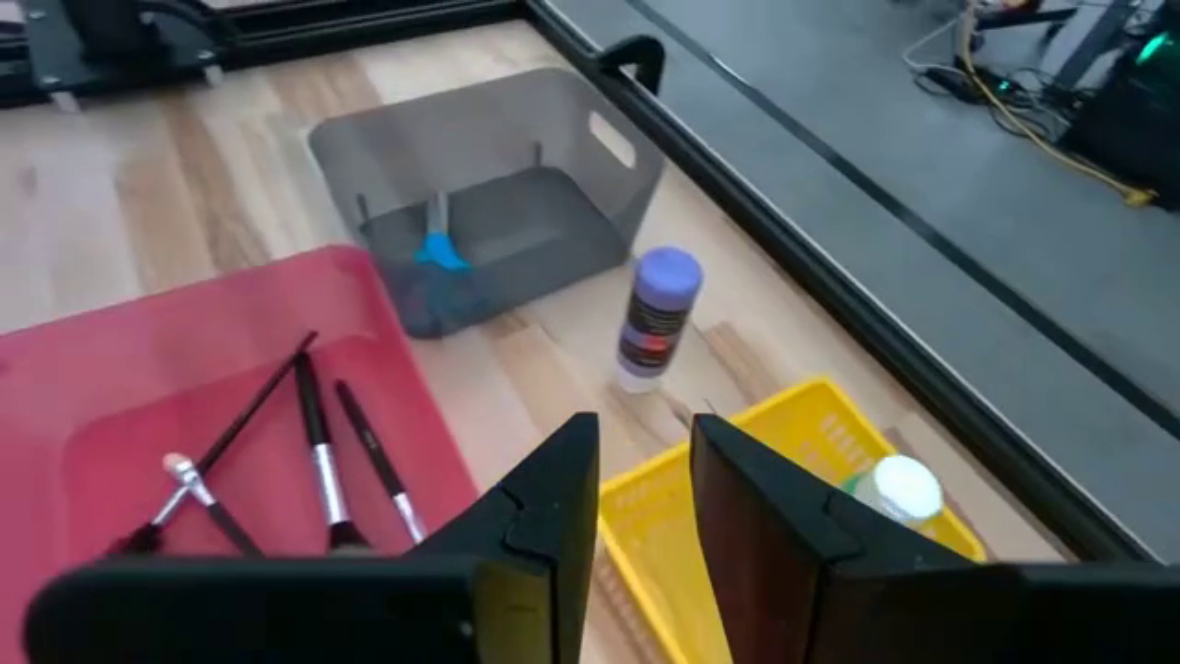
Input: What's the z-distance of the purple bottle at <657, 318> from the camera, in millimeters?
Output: 310mm.
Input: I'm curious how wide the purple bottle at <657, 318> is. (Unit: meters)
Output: 0.031m.
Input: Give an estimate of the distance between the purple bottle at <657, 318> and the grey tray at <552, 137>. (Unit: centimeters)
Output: 22.9cm.
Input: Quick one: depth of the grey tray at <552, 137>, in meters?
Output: 0.473m.
